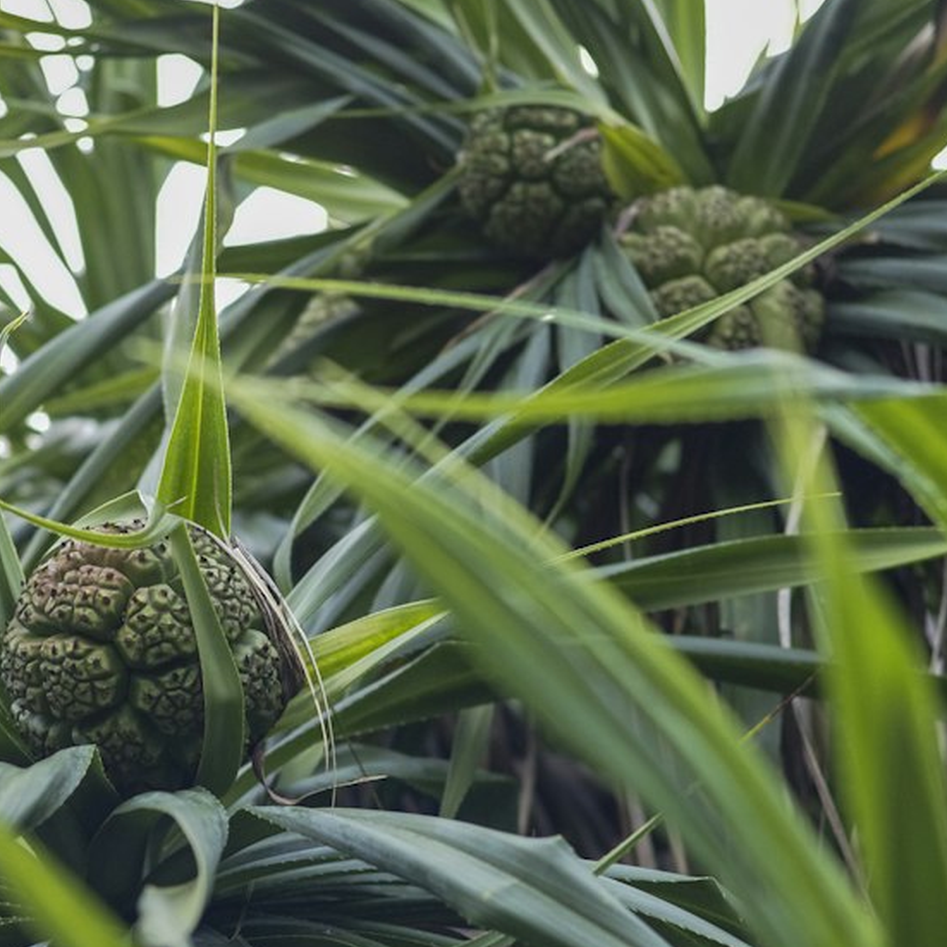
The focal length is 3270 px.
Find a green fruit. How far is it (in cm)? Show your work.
Location: (140, 655)
Opposite edges: (4, 660), (294, 648)
Size in the image = √((294 - 4)² + (660 - 648)²) = 290 px
True size ≈ 18.9 cm
Depth = focal length · true size / size in the image = 3270 · 18.9 / 290 = 213.1 cm
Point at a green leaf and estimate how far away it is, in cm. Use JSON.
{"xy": [915, 937], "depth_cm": 135.7}
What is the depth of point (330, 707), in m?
2.201
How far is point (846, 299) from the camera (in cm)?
280.4
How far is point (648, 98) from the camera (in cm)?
287.7
